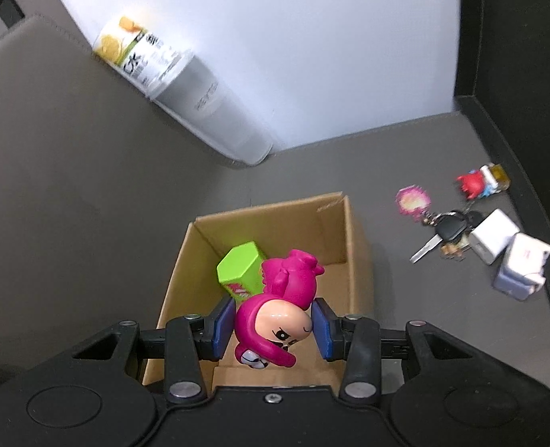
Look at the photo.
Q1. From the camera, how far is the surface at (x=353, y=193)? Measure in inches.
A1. Its depth is about 13.5 inches.

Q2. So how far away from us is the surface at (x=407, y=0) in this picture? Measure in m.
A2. It's roughly 0.250 meters from the lens.

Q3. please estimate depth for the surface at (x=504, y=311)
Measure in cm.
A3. The surface at (x=504, y=311) sits about 19.8 centimeters away.

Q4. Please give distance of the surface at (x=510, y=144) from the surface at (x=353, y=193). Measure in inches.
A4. ~8.5 inches

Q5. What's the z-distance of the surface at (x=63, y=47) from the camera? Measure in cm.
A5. Maybe 24.1 centimeters.

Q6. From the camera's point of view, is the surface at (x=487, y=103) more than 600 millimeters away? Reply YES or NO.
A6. NO

